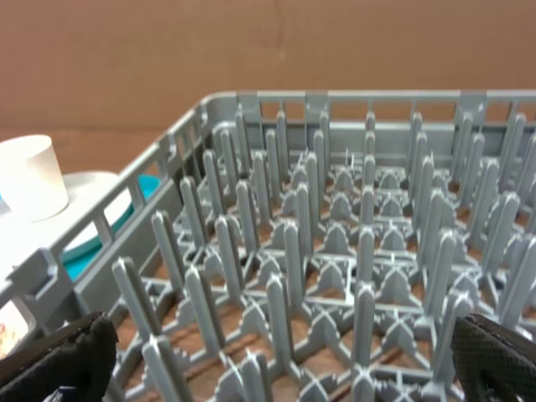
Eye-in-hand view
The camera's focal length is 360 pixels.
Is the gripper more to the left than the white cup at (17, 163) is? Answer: No.
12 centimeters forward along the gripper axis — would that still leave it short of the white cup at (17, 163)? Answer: Yes.
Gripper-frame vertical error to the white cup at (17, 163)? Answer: 5.6 centimeters down.
